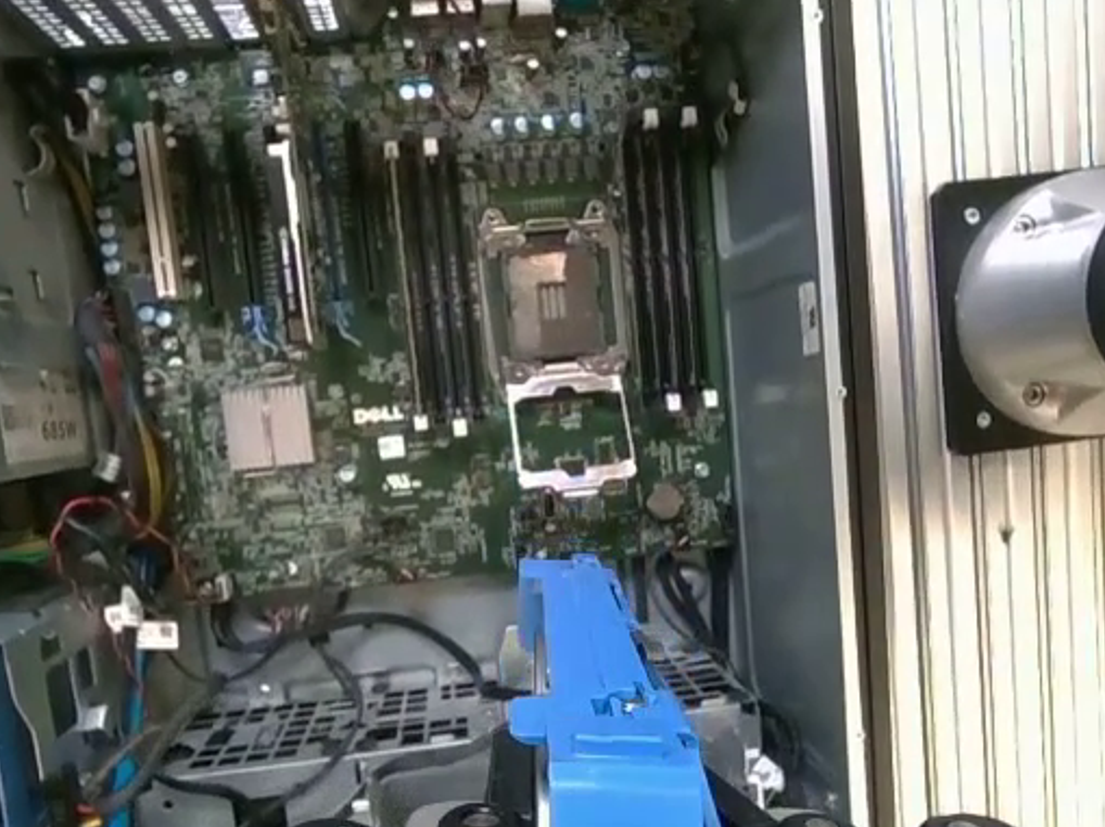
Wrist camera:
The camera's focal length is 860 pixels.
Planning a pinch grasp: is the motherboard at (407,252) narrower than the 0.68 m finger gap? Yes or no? yes
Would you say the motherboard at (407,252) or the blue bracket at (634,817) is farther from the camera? the motherboard
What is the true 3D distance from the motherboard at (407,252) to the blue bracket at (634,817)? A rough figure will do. 16 in
